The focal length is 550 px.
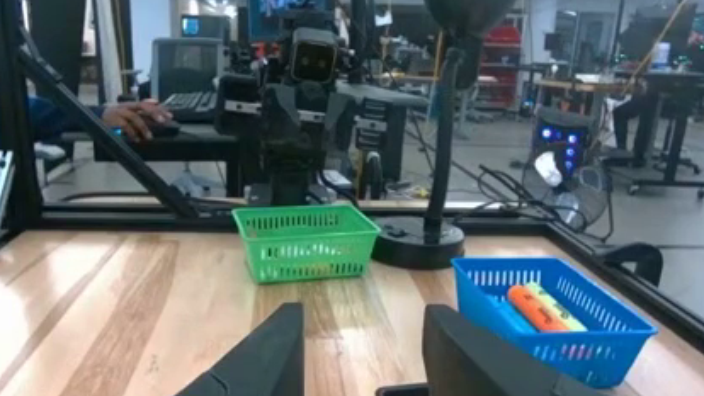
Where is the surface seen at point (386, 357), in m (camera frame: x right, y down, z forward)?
(0.028, 0.134, 0.460)

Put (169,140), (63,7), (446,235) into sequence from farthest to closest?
(63,7)
(169,140)
(446,235)

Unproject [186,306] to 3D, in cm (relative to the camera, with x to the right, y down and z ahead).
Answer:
(-16.3, 10.6, 52.4)

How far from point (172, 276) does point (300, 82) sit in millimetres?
253

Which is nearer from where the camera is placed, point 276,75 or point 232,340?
point 232,340

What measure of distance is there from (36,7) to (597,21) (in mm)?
4056

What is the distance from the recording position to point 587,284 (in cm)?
50.1

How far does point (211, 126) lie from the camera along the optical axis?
120.7cm

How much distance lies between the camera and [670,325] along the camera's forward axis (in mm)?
543

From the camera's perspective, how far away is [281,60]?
608 millimetres

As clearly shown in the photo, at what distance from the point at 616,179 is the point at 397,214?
4.12 metres

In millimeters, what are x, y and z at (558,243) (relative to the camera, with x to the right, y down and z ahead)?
(276, 63, 760)

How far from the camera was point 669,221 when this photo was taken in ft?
12.28

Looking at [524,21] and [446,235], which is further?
[524,21]

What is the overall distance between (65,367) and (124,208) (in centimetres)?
39.0

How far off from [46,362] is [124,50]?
14.438 ft

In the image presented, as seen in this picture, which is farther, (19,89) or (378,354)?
(19,89)

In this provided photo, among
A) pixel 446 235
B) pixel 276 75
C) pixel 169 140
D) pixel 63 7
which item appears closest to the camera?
pixel 276 75

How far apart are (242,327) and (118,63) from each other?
4353 millimetres

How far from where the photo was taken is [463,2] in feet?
2.29

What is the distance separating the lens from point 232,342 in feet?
1.53

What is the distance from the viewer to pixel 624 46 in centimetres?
440.2

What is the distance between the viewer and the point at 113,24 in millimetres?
4223
